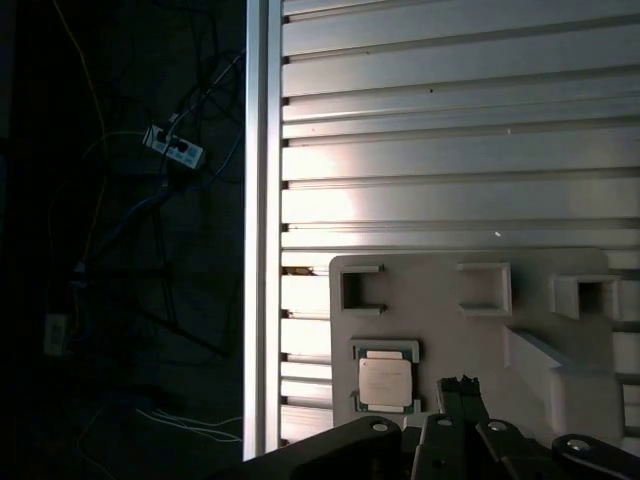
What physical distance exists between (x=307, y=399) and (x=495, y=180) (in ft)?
0.81

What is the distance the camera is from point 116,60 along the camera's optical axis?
4.481 ft

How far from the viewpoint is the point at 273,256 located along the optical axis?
0.36 meters

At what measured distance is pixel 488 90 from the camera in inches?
12.49

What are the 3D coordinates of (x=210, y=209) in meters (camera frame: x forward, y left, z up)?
(1.265, 0.343, 0.122)

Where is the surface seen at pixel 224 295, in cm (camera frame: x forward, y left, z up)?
(124.8, 29.5, -15.0)

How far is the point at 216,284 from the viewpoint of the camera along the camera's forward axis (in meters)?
1.26

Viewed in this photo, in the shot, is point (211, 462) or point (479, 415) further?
point (211, 462)

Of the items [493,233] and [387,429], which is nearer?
[387,429]

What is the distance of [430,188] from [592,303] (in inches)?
5.80

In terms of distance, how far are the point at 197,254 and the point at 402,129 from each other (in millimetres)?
1051

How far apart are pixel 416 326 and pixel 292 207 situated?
0.15 meters

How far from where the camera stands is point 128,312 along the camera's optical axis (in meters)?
1.34

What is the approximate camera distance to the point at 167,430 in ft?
4.22

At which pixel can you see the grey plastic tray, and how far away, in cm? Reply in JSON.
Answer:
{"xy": [431, 295], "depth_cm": 32.3}

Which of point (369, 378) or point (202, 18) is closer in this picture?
point (369, 378)

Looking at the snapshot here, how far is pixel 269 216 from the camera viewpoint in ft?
1.20

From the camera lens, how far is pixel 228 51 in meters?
1.26
